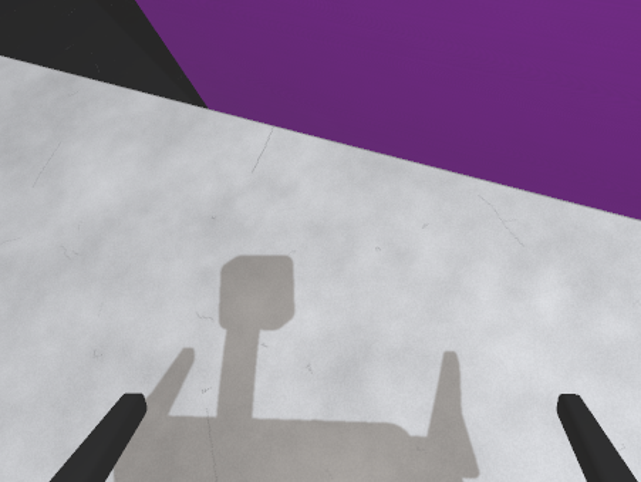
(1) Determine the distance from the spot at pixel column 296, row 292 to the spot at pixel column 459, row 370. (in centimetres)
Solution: Best guess: 8.6 cm.
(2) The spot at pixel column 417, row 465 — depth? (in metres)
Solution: Its depth is about 0.195 m.
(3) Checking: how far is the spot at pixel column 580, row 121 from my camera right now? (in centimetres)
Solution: The spot at pixel column 580, row 121 sits about 55.6 cm away.
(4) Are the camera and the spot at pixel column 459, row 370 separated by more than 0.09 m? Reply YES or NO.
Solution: YES
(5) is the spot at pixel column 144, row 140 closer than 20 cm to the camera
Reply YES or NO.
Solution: NO
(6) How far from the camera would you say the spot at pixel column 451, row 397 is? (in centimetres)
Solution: Close to 20.1 cm.
